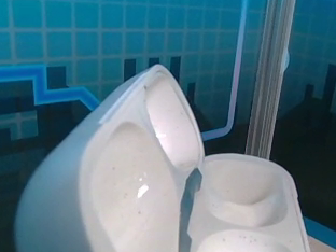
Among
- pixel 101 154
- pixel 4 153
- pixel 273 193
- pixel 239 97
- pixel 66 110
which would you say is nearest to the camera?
pixel 101 154

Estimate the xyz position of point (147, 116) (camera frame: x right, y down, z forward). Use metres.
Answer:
(-0.003, -0.001, 0.073)

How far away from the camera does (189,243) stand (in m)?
0.065

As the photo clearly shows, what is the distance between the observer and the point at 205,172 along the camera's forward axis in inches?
3.37

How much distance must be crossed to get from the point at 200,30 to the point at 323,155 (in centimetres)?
32.5

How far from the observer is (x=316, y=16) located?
0.729 meters

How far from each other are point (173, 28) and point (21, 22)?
22.9cm

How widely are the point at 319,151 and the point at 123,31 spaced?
16.68 inches

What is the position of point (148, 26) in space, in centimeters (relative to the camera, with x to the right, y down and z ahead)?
(-2.5, -14.2, 62.2)

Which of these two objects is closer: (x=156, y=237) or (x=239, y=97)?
(x=156, y=237)

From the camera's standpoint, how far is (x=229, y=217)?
0.250 ft

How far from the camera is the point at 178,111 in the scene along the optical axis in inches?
3.40

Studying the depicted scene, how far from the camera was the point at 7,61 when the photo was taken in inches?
20.06

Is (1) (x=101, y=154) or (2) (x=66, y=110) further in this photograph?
(2) (x=66, y=110)

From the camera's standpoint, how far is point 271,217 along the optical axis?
0.252 ft

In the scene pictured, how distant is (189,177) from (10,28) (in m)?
0.472

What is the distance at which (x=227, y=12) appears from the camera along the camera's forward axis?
71.8 cm

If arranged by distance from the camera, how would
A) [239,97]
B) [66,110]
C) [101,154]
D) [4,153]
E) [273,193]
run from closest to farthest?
[101,154], [273,193], [4,153], [66,110], [239,97]

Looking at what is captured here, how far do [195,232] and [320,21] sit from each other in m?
0.739

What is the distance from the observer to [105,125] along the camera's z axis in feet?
0.189

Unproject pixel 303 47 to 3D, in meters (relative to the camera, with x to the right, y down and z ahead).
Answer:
(0.250, -0.145, 0.761)

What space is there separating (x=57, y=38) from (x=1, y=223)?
24.4cm

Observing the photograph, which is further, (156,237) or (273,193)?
(273,193)
